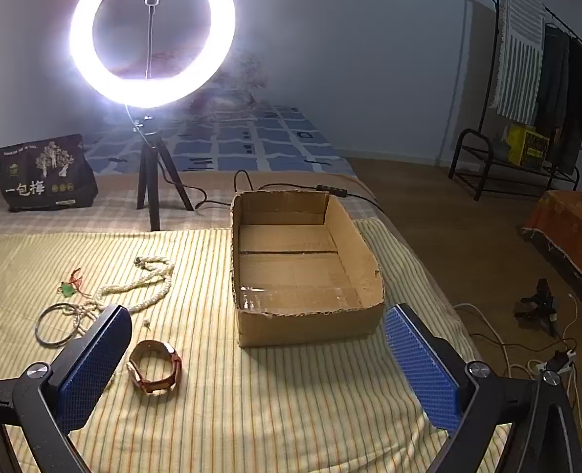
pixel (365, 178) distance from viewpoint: 167 cm
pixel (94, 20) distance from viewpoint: 29 cm
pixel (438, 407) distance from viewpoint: 7 cm
